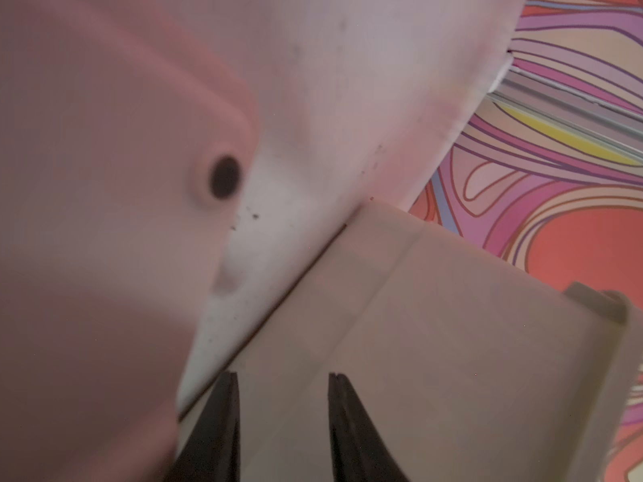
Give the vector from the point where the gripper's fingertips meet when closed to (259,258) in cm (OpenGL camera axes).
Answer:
(-1.9, 4.2, -1.8)

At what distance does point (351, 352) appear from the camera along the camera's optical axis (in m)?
0.149

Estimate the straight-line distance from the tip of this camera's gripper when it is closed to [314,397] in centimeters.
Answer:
5.2

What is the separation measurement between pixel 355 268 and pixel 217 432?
4.83 inches

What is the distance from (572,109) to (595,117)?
2.9cm

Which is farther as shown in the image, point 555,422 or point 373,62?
point 555,422

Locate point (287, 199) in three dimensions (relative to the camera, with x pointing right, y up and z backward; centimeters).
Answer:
(-1.4, 1.5, -10.5)

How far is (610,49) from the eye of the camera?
1.052ft

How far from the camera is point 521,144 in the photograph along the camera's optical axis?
0.460m

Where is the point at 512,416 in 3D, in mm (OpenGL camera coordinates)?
(85, -74, -129)

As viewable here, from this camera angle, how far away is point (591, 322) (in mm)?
142

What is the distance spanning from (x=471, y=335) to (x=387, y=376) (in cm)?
4.7

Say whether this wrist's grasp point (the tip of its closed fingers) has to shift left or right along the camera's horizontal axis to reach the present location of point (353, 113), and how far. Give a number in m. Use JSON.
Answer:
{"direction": "right", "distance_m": 0.021}

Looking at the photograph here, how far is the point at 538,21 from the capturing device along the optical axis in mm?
331

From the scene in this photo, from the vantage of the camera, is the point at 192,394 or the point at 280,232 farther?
the point at 192,394

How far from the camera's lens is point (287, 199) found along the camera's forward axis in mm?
105

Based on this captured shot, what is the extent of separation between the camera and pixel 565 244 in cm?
44.6

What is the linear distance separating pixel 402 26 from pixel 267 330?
0.153 meters

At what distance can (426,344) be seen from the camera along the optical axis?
146mm

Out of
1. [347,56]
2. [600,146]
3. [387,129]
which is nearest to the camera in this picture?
[347,56]

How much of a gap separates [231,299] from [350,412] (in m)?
0.064

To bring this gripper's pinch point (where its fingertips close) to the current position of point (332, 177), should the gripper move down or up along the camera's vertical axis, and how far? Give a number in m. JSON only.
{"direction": "up", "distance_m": 0.077}

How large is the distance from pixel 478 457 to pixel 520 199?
1.474 feet

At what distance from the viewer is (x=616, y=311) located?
141 mm

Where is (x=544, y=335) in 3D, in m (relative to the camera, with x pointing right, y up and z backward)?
(0.108, -0.044, -0.143)

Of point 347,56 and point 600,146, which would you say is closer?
point 347,56

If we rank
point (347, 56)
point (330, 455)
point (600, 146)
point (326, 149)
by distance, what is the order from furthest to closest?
point (600, 146)
point (330, 455)
point (326, 149)
point (347, 56)
